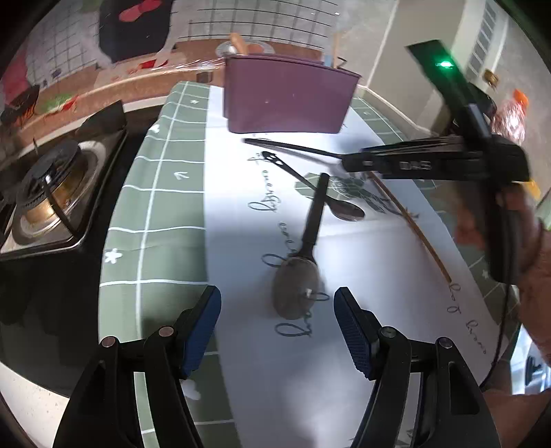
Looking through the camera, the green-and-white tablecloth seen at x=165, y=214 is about 16 centimetres away.
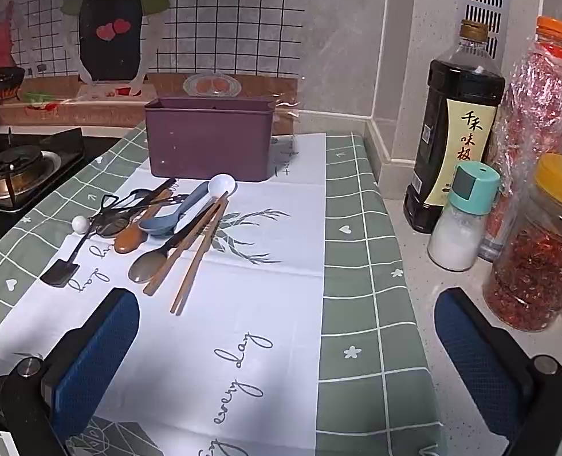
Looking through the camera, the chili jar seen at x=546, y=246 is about 25 centimetres away.
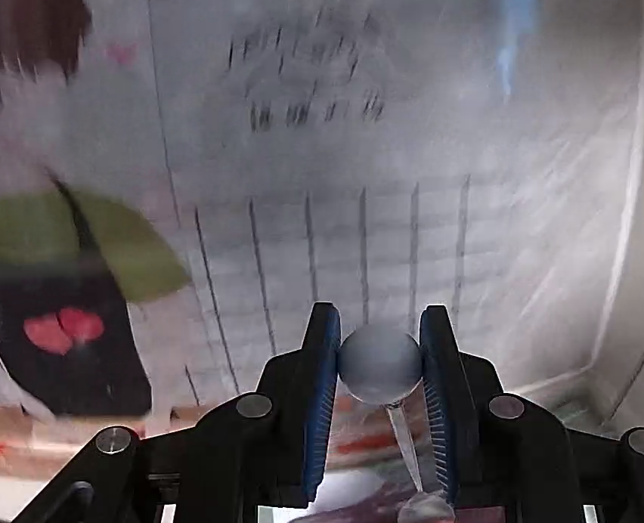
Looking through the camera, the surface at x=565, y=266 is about 40 centimetres away.
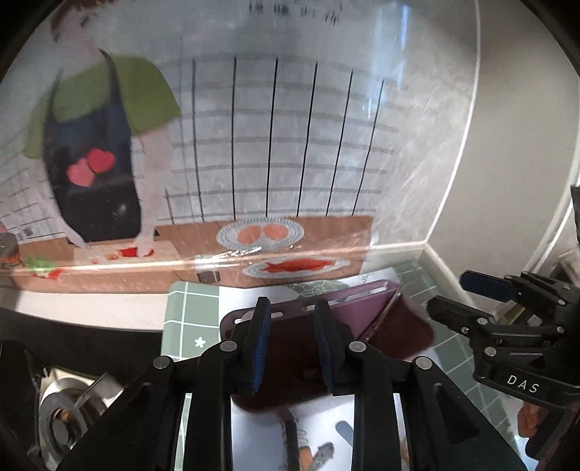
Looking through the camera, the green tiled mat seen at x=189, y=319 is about 26 centimetres away.
